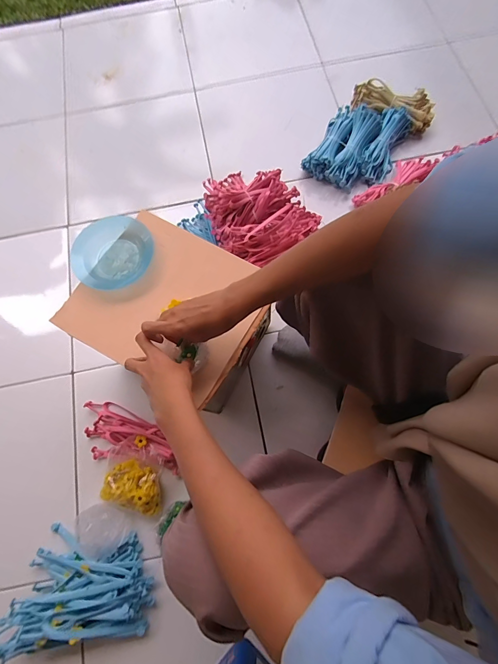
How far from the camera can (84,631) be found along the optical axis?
52.7cm

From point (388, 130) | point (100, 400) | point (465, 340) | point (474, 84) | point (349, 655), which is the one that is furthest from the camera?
point (474, 84)

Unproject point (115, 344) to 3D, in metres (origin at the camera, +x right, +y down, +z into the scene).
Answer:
(-0.204, 0.019, 0.486)

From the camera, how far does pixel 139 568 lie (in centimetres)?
58.2

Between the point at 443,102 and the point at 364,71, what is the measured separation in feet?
1.091

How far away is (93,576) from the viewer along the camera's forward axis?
563 mm

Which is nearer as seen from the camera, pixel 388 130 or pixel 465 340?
pixel 465 340

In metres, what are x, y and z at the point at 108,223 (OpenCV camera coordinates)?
(-0.224, -0.174, 0.509)

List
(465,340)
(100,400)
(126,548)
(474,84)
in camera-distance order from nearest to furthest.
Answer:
(465,340) → (126,548) → (100,400) → (474,84)

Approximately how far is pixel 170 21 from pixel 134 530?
1.469 meters

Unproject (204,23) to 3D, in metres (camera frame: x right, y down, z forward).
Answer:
(-0.154, -1.071, 1.107)

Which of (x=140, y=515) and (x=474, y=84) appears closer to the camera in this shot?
(x=140, y=515)

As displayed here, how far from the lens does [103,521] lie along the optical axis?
600 millimetres

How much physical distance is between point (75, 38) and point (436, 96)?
4.050ft

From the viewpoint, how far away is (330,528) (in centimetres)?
33.1

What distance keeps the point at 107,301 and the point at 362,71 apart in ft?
3.453

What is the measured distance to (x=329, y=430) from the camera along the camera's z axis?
2.180 ft

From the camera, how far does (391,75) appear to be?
1.016m

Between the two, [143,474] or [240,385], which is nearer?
[143,474]

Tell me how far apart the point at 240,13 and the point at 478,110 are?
34.48 inches

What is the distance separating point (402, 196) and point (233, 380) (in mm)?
508

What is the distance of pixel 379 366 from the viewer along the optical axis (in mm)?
421

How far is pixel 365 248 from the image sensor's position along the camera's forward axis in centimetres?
30.3
